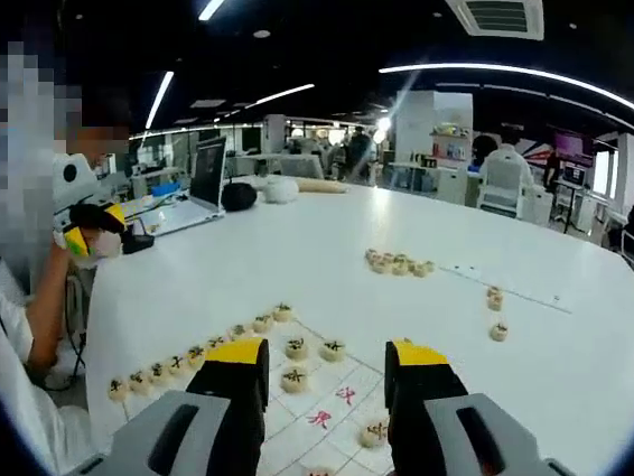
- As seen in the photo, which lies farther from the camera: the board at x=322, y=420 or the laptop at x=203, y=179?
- The laptop
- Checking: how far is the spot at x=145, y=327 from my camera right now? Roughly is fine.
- 10 inches
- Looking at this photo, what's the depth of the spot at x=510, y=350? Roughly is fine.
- 8 inches
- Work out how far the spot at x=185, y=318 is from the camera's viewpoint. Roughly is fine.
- 11 inches
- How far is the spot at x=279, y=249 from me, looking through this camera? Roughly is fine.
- 20 inches
